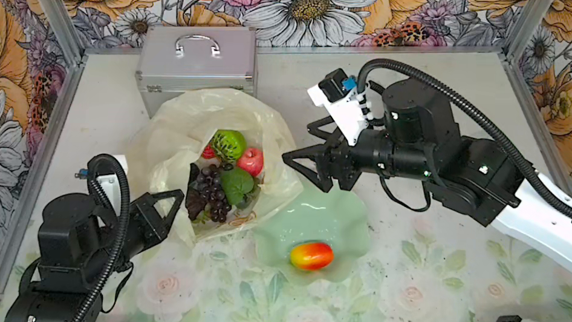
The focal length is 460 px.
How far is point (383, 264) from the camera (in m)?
0.875
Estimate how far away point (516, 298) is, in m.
0.842
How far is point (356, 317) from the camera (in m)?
0.812
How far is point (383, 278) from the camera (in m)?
0.862
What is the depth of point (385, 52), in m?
1.308
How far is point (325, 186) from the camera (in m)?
0.596
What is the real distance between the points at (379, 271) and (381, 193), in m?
0.170
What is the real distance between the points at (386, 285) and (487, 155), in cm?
46.0
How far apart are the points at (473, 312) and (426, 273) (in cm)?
9.7
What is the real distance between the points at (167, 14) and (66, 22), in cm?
25.8
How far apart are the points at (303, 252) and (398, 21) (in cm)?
67.3
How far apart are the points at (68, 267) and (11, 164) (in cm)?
57.5
